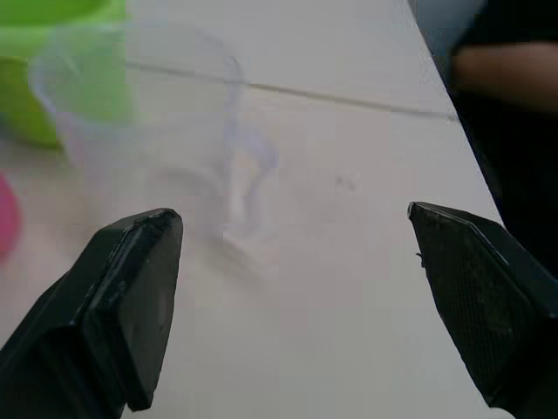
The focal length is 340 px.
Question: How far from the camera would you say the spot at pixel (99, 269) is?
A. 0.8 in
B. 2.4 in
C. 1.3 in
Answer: B

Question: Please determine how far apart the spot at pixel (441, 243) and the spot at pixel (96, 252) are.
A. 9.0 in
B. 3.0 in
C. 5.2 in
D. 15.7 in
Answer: B

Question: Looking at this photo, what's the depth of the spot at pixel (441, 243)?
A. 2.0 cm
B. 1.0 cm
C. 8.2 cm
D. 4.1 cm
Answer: C

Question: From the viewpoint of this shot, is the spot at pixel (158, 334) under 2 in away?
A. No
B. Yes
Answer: A

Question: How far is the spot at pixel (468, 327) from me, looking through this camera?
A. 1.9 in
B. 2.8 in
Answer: B

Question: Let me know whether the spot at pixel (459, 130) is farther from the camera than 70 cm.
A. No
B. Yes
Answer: A

